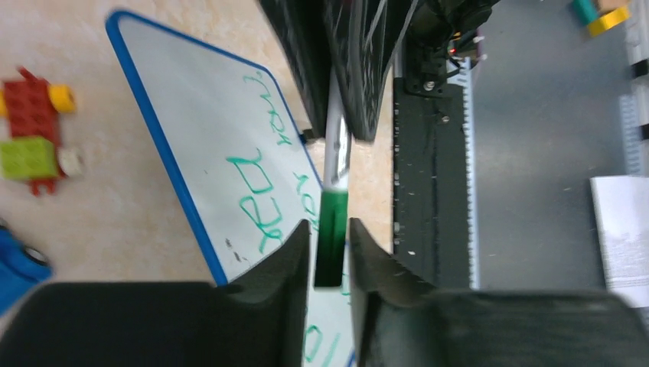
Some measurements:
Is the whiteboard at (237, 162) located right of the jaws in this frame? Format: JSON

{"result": false}

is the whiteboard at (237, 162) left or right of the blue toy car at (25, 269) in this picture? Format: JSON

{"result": "right"}

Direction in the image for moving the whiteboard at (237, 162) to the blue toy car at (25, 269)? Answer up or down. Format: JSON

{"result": "down"}

